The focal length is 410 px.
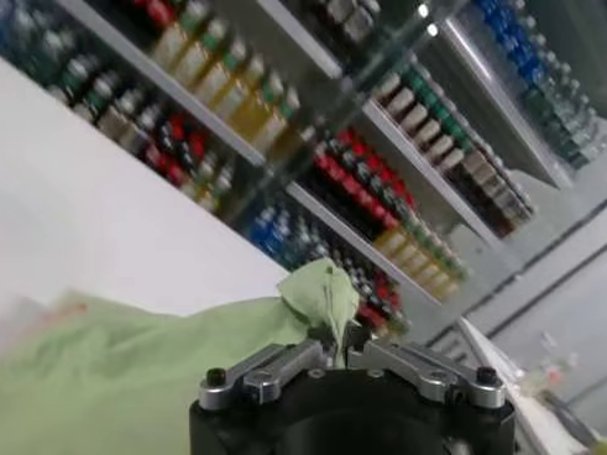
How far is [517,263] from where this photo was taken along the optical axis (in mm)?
1575

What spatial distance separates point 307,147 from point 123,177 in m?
0.77

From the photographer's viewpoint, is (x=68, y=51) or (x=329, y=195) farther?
(x=329, y=195)

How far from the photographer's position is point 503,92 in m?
1.37

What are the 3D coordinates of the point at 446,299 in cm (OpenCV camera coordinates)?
(60.1, 30.3, 168.5)

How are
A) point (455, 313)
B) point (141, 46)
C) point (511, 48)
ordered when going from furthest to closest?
point (455, 313) > point (511, 48) > point (141, 46)

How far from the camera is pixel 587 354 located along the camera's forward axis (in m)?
2.84

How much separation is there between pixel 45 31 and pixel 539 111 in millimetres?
1582

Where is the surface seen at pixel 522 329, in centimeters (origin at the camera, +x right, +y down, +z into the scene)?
(151.2, 70.3, 275.2)

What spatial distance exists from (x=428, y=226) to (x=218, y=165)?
32.36 inches

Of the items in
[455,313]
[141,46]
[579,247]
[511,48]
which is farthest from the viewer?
[579,247]

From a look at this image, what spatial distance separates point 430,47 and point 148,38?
971mm

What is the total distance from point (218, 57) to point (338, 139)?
1.425ft

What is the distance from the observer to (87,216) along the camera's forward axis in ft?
1.33

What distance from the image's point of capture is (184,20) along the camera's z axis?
3.676 feet

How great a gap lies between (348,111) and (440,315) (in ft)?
3.20

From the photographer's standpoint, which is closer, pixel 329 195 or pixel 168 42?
pixel 168 42

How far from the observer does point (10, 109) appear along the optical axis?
431mm

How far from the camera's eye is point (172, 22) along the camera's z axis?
1124mm

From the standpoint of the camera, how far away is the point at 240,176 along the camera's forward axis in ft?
4.49

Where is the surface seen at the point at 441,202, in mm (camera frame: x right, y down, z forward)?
(636, -115, 1855)

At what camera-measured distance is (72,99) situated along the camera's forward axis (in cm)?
116.7
